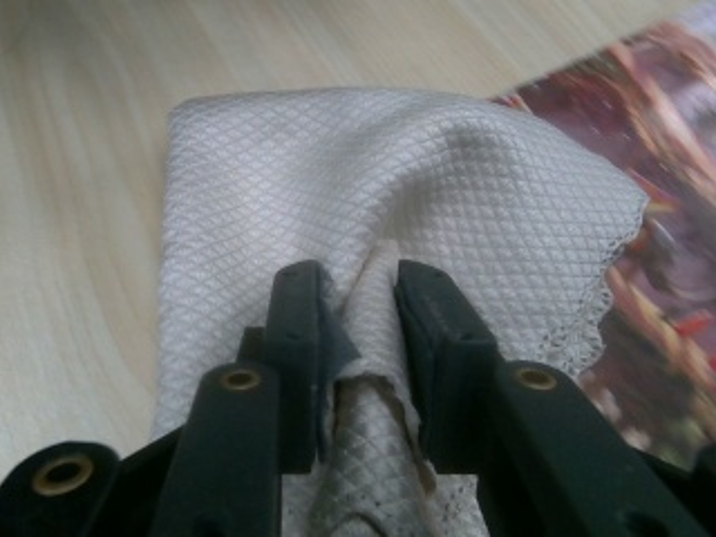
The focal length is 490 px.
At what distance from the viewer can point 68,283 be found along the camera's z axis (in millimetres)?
120

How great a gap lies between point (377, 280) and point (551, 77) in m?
0.10

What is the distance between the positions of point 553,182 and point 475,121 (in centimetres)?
1.9

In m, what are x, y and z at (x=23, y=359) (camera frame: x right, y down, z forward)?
(-0.082, 0.022, 0.112)

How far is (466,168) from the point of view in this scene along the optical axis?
9.4cm

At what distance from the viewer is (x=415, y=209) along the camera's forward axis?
0.09m

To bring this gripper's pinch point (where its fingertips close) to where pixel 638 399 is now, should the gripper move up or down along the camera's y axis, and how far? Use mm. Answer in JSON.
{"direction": "down", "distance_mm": 23}

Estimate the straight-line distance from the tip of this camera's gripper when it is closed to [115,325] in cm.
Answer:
5.9

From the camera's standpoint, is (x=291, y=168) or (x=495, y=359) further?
(x=291, y=168)

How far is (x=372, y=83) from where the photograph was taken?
15.2 centimetres

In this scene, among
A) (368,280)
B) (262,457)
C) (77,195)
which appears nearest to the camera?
(262,457)

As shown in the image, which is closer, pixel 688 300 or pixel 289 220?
pixel 289 220

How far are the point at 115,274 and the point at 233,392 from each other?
0.08 m

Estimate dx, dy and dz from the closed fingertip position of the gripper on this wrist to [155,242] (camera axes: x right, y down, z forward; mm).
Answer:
(-52, -13, 13)

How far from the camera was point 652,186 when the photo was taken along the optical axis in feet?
0.45

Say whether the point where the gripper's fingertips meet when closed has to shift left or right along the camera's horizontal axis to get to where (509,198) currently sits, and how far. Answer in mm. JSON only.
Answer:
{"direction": "right", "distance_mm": 30}

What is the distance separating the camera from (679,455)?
0.11m

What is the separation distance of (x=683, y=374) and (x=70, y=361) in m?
0.14

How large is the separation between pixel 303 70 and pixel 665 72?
10.9cm

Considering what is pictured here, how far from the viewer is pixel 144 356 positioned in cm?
11.4

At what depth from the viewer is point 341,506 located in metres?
0.07

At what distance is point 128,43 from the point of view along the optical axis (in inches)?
6.01

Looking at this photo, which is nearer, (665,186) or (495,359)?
(495,359)

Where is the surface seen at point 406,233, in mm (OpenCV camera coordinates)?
(9, -7, 95)

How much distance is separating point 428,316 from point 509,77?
111 millimetres

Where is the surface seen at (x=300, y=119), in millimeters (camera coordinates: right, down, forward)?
(-13, -32, 105)

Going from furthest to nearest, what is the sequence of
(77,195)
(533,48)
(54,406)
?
1. (533,48)
2. (77,195)
3. (54,406)
